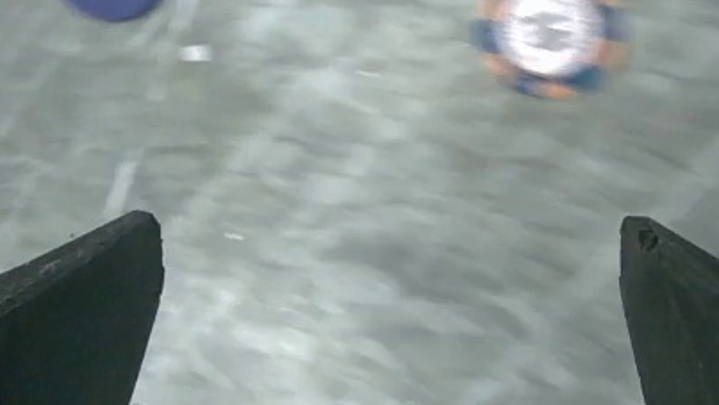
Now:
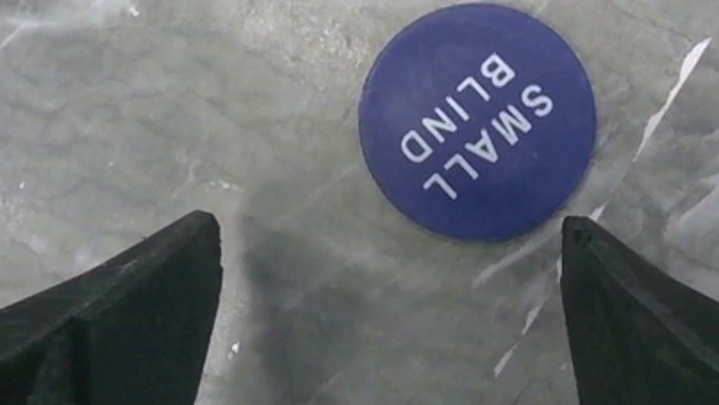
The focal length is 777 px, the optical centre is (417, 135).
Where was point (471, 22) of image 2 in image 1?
out of view
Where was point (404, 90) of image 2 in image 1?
out of view
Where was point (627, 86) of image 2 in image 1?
out of view
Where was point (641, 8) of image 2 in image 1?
out of view
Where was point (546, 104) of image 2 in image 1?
out of view
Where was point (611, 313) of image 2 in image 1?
on the gripper
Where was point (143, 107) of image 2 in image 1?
out of view
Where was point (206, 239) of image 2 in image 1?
on the gripper
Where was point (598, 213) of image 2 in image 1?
out of view
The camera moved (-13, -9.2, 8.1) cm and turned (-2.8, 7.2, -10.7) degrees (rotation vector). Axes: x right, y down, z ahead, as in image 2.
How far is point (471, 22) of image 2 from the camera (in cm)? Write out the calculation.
Same point in image 1: out of view, so can't triangulate
Depth ~ 15.9 cm
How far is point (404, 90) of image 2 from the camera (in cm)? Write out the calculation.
Same point in image 1: out of view, so can't triangulate
Depth ~ 15.9 cm
